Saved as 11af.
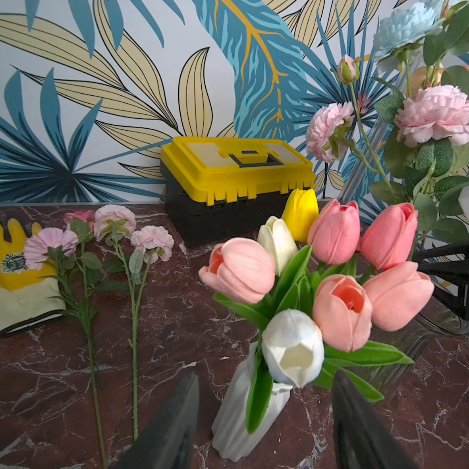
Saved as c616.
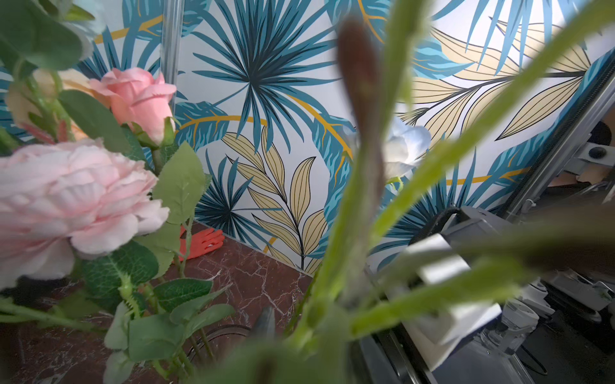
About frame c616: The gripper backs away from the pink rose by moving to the right.
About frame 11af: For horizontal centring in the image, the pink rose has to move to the left.
